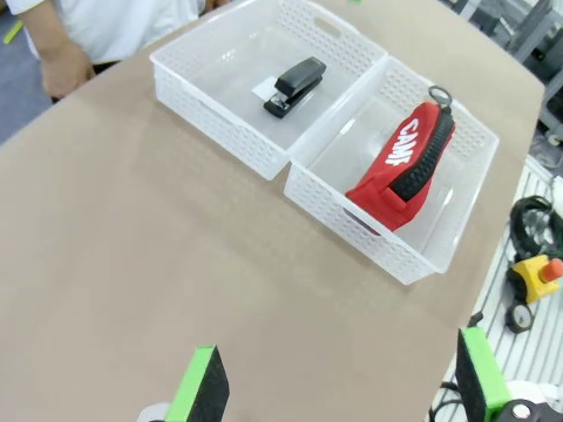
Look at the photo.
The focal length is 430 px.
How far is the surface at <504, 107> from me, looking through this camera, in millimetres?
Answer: I'd estimate 778 millimetres.
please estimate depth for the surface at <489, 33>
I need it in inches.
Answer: Depth: 94.1 inches.
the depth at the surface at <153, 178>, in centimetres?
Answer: Somewhere near 48.5 centimetres.
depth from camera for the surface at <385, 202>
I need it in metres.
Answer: 0.475 metres.
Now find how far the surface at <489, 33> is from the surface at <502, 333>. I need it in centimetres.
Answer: About 240.8 centimetres apart.
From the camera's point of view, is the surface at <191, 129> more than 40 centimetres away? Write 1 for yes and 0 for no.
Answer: 1
